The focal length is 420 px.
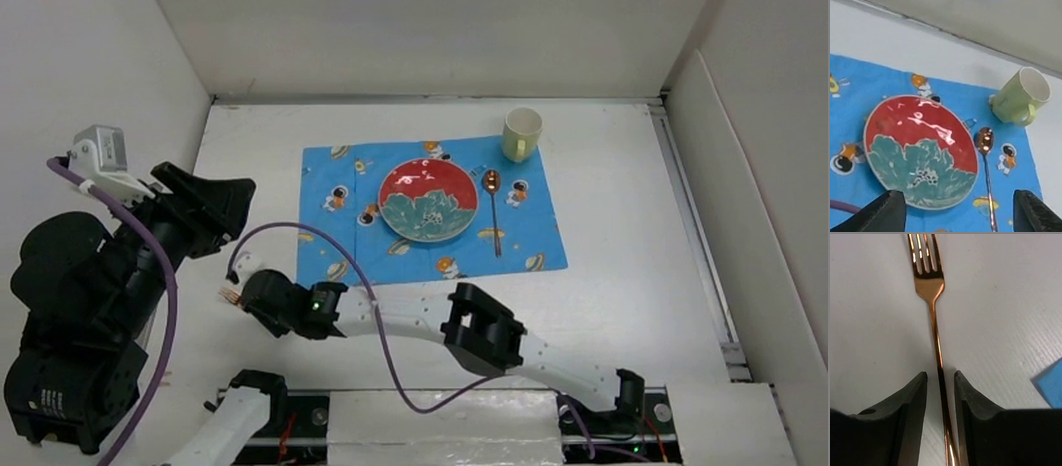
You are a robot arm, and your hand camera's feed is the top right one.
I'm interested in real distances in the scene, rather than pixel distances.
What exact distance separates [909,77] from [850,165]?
232mm

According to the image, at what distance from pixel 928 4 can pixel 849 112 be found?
12.58 inches

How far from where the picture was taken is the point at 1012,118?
83.9 cm

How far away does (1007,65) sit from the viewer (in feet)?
3.243

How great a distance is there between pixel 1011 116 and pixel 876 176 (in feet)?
1.037

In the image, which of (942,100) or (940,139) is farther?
(942,100)

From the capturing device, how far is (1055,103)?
1007mm

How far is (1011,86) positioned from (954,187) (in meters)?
0.242

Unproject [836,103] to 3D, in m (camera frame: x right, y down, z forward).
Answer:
(-0.178, -0.020, 0.697)

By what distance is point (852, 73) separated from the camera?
0.745 m

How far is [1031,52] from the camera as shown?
104.4 cm

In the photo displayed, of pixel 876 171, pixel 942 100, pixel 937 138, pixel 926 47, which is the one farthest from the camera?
pixel 926 47

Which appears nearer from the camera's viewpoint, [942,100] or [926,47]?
[942,100]

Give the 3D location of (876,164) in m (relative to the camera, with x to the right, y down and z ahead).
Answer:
(-0.109, 0.077, 0.654)

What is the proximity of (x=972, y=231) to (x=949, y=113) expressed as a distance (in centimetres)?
22.1

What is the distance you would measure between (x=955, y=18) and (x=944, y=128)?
28.6 centimetres

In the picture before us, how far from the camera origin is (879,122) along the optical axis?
701 mm

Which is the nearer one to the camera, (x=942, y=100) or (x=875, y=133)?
(x=875, y=133)

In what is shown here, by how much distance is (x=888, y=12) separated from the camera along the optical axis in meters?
0.871

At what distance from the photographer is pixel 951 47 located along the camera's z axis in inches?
36.12

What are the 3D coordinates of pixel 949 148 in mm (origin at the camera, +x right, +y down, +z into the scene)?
(6, 60, 753)

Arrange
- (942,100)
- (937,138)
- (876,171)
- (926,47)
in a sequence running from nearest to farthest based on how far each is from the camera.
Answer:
1. (876,171)
2. (937,138)
3. (942,100)
4. (926,47)

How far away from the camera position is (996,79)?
0.939m
